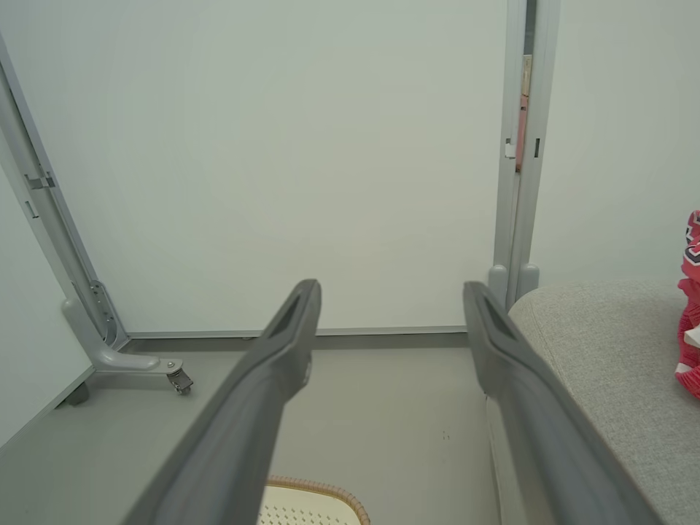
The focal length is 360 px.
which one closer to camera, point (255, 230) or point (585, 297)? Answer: point (585, 297)
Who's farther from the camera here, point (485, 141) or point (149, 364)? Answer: point (149, 364)
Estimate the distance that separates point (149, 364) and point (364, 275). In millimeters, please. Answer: around 535 millimetres
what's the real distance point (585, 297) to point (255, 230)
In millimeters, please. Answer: around 643 millimetres
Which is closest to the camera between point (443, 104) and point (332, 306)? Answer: point (443, 104)
